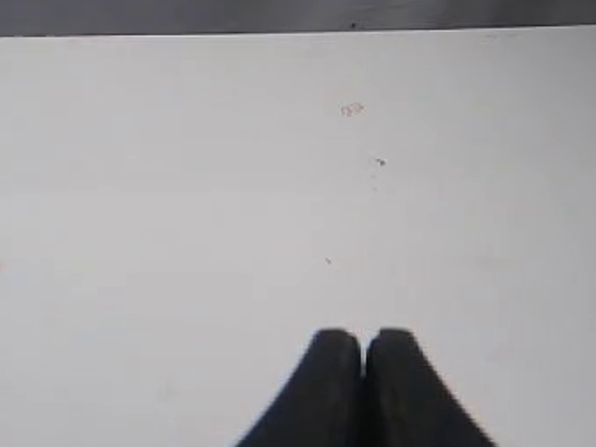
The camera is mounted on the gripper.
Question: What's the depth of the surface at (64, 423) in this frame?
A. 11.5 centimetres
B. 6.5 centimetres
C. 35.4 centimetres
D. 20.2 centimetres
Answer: C

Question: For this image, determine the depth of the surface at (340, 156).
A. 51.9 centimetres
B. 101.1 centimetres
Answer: A

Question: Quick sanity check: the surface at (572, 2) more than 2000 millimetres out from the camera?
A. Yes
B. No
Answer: B

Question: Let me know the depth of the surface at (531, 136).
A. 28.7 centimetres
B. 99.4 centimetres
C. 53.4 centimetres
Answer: C

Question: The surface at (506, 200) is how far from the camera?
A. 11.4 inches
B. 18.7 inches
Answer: B

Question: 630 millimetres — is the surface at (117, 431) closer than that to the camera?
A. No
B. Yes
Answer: B

